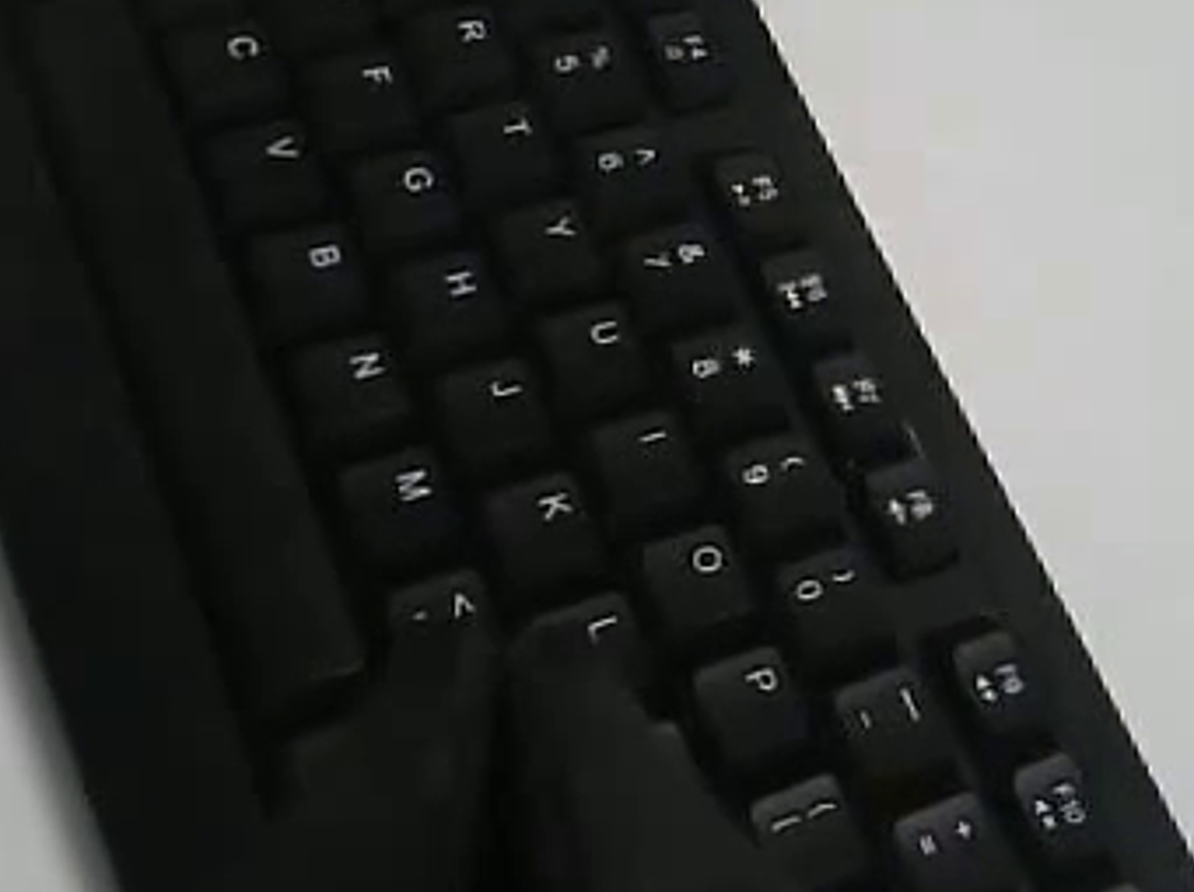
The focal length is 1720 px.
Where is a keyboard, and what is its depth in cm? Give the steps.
Location: (393, 253)
Opposite edges: (63, 732), (906, 304)
Size in the image = √((906 - 63)² + (732 - 304)²) = 945 px
Actual size ≈ 14.7 cm
Distance = focal length × actual size / size in the image = 1720 × 14.7 / 945 = 26.8 cm
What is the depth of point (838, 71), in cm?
32.2
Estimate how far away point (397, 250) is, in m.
0.261
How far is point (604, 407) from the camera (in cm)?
25.8
